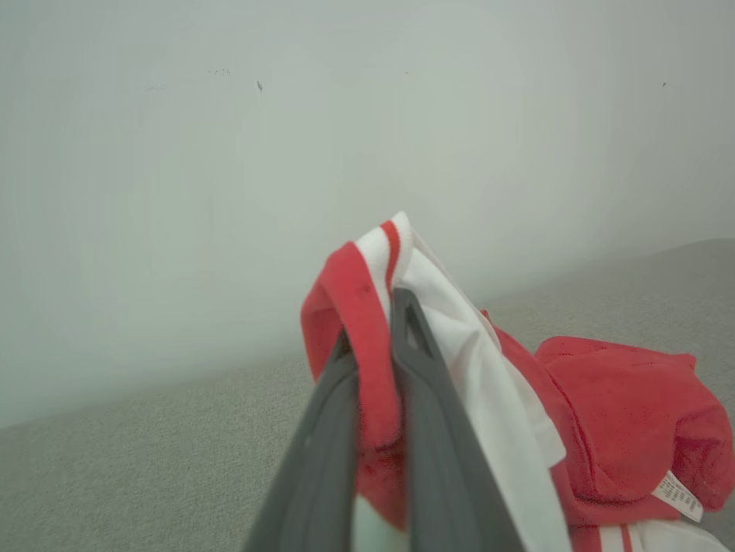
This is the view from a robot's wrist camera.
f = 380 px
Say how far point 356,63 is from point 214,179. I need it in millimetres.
210 mm.
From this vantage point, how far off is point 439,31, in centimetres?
44.1 cm.
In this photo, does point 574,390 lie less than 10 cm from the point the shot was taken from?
No.
